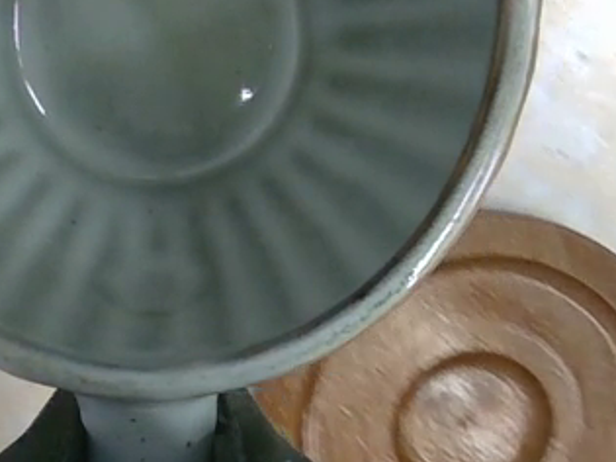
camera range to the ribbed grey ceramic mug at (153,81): 5.6 inches
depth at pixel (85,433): 4.4 inches
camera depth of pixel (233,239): 5.1 inches
